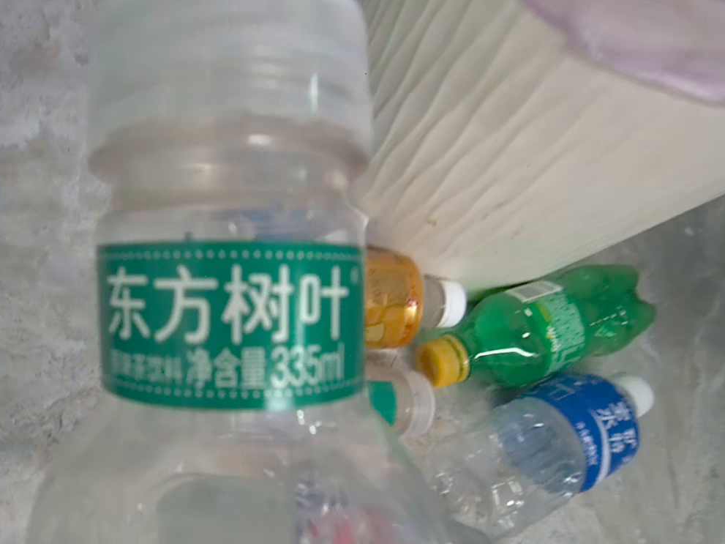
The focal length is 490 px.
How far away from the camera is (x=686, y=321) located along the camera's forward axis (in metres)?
0.50

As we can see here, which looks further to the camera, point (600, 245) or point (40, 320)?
point (600, 245)

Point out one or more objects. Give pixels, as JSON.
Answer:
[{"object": "clear bottle", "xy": [234, 354]}]

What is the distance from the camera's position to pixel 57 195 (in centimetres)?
29.7

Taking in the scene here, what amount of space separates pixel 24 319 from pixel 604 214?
0.32m

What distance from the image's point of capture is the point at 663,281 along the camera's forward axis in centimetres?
50.9

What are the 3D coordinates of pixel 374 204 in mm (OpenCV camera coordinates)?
(4, -39, 340)

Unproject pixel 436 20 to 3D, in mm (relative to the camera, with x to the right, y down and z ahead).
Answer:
(29, -105, 255)

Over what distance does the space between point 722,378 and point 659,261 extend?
10.1 cm

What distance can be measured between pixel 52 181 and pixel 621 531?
457mm

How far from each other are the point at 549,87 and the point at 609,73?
0.02 m

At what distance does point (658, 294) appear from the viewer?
1.640 feet

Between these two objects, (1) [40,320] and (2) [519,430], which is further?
(2) [519,430]

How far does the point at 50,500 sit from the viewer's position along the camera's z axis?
0.06 m

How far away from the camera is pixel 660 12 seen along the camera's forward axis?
204 mm

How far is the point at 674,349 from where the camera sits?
483 millimetres

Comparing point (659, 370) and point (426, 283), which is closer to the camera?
point (426, 283)

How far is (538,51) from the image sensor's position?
231 mm
